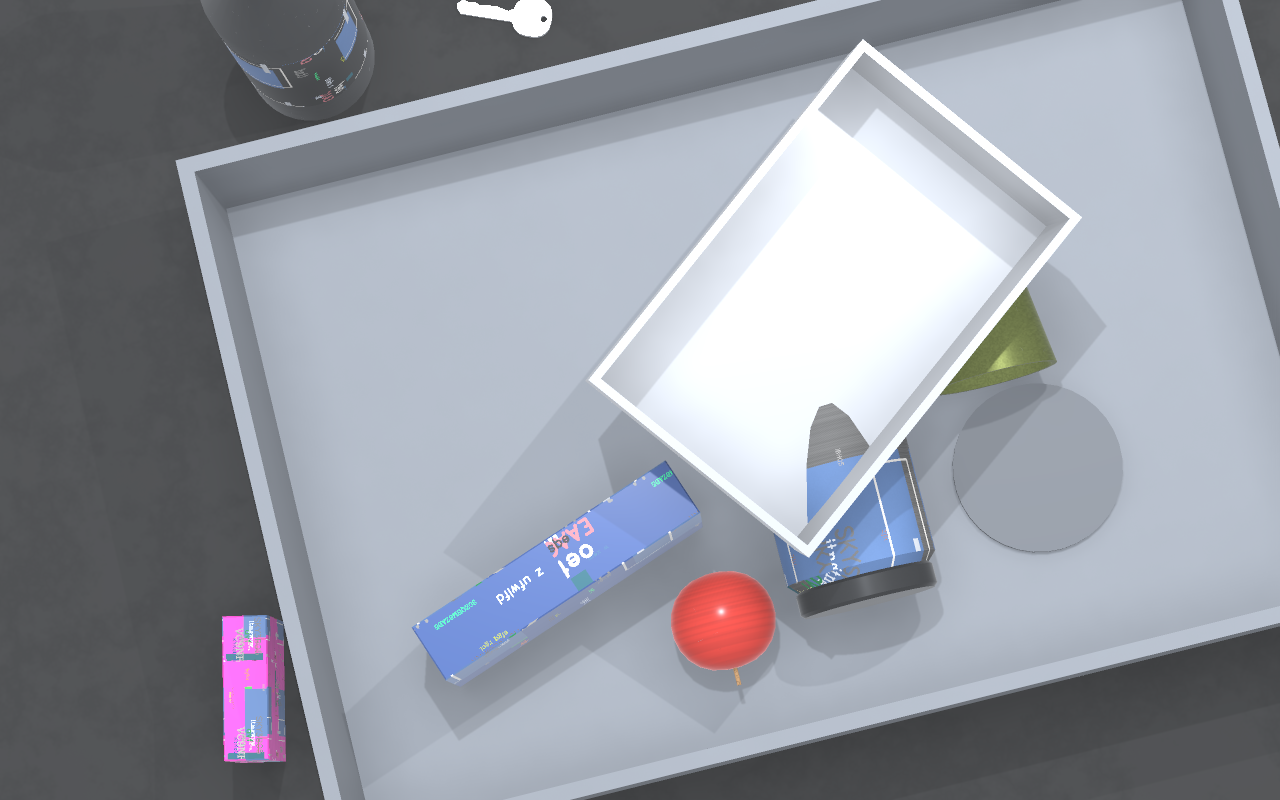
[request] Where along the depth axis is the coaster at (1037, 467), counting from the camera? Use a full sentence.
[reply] In this image, the depth of the coaster at (1037, 467) is roughly 1.97 m.
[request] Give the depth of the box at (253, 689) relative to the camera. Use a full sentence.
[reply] By my estimate, the box at (253, 689) is 1.91 m from the camera.
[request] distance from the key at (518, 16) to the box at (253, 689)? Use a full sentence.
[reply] The distance separating the key at (518, 16) and the box at (253, 689) is roughly 0.43 m.
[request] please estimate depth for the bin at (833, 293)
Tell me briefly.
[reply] The bin at (833, 293) is at a depth of 1.90 m.
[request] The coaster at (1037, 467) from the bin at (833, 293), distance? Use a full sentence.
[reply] The coaster at (1037, 467) and the bin at (833, 293) are 0.18 m apart.
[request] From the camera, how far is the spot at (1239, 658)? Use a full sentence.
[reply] The estimated depth of the spot at (1239, 658) from the camera is 1.96 m.
